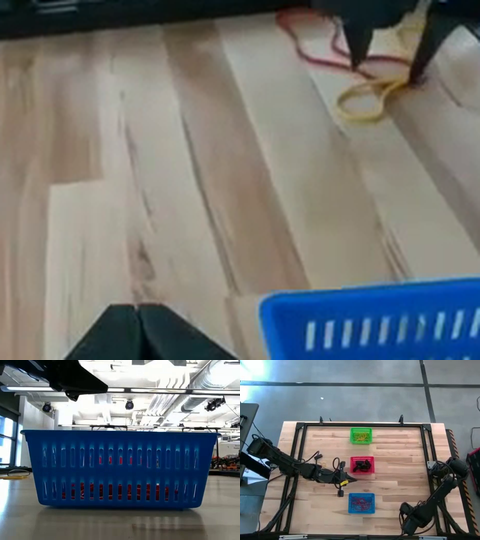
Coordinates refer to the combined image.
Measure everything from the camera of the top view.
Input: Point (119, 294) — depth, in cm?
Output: That's 33.2 cm.
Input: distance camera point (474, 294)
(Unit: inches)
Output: Depth: 10.8 in.
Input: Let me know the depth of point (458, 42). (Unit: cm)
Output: Point (458, 42) sits about 54.7 cm away.
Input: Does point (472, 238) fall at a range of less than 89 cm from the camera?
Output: yes
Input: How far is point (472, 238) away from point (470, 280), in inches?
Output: roughly 4.3 in
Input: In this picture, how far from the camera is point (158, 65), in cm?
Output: Roughly 51.5 cm.
